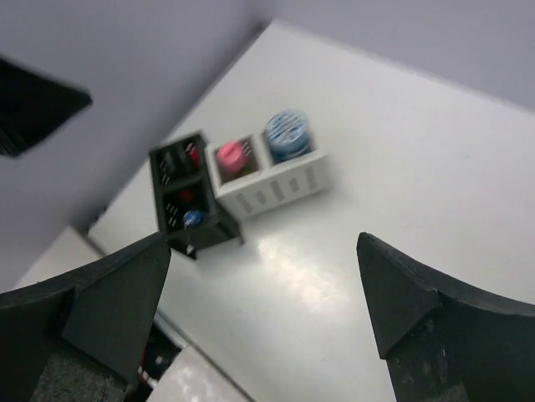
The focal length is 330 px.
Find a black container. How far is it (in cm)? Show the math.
Position in the image: (180, 179)
Opposite edges: (166, 145), (207, 246)
Size in the image = sqrt((207 - 166)**2 + (246 - 145)**2) = 109 px
Real size ~ 20.0 cm
Distance = focal length * real size / size in the image = 330 * 20.0 / 109 = 60.6 cm
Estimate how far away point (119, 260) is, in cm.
10.6
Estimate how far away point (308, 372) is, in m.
0.523
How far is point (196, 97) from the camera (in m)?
0.850
